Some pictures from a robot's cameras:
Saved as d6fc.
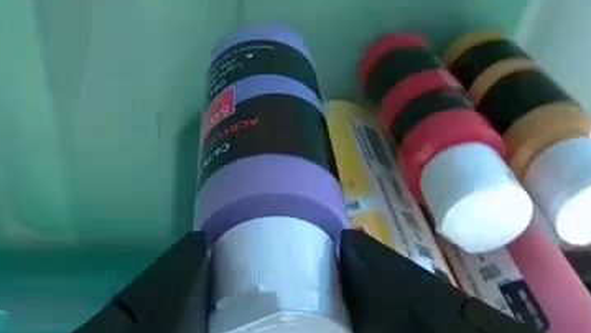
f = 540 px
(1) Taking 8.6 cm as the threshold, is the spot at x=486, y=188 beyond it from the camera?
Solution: yes
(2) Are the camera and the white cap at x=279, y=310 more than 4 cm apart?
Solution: yes
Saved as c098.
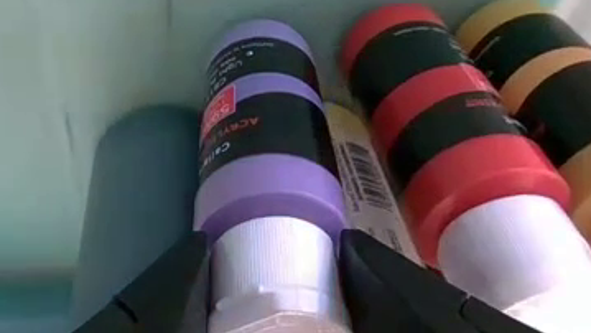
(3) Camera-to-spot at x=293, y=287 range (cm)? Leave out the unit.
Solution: 9.3
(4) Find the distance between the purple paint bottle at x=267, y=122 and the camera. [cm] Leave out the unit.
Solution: 12.1
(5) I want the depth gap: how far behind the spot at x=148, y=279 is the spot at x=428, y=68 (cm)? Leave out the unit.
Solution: 6.1
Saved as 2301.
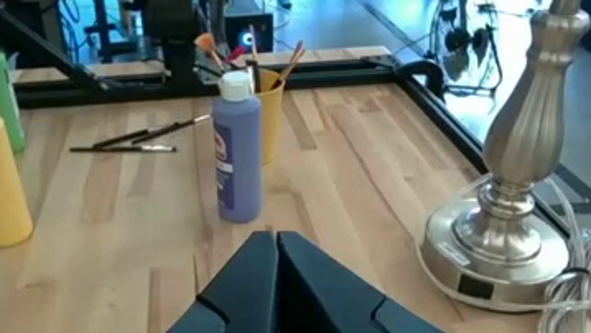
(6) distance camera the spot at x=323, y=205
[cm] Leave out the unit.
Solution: 62.2
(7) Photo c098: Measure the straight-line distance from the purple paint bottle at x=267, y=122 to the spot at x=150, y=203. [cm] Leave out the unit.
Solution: 4.6
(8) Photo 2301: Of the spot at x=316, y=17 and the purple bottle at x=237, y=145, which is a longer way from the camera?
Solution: spot at x=316, y=17
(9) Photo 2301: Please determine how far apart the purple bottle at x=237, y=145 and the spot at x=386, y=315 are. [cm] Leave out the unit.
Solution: 47.9
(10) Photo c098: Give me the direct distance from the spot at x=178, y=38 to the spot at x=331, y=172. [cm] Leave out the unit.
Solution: 7.3
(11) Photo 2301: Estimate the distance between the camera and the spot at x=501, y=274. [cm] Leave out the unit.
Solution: 48.0
